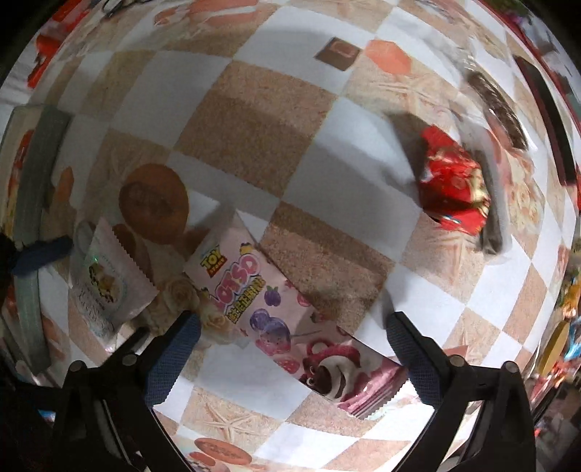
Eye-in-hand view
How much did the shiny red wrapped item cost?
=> The photo doesn't show a price for it, so I can't tell.
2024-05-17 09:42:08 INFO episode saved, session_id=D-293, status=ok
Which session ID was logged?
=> The logged session ID is D-293.
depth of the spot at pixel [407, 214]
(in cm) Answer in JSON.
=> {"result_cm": 11}
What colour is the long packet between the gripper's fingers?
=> Pink
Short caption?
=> Gripper over small packets on a tablecloth
